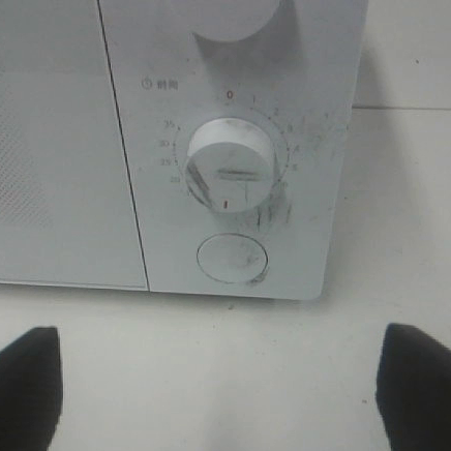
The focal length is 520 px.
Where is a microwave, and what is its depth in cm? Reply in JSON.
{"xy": [148, 145], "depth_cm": 22.2}
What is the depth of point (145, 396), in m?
0.256
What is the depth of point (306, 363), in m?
0.269
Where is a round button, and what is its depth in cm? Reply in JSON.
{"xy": [228, 258], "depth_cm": 26.2}
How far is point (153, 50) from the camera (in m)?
0.193
